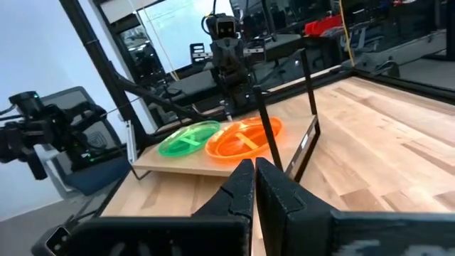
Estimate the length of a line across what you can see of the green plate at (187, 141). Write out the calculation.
Physical span ≈ 15.5 cm
Edges: (158, 152), (220, 127)
Span in the image = √((220 - 158)² + (152 - 127)²) = 67 px
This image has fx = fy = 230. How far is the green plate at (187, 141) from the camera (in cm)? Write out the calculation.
Depth = focal length × physical span / span in the image = 230 × 15.5 / 67 = 53.2 cm
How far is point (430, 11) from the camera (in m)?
2.475
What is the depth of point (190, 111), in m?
0.761
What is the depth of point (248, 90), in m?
0.773
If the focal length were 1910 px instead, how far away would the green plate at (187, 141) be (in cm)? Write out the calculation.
Depth = focal length × physical span / span in the image = 1910 × 15.5 / 67 = 441.9 cm
